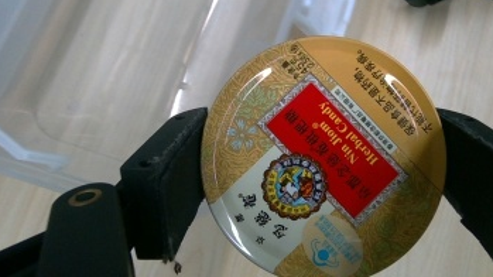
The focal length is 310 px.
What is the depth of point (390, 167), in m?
0.084
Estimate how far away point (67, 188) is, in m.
0.237
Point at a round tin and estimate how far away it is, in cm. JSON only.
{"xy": [324, 154], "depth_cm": 8.3}
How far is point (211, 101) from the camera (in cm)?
25.7
